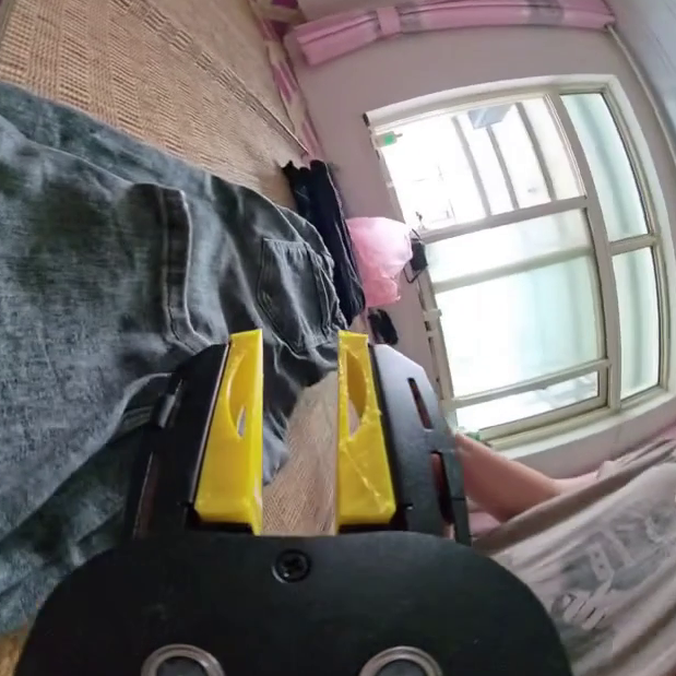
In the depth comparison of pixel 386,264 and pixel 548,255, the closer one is pixel 386,264.
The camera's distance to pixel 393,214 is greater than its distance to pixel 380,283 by 0.5 metres.
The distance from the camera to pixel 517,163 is 1.8 metres.
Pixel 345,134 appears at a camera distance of 1.8 metres.
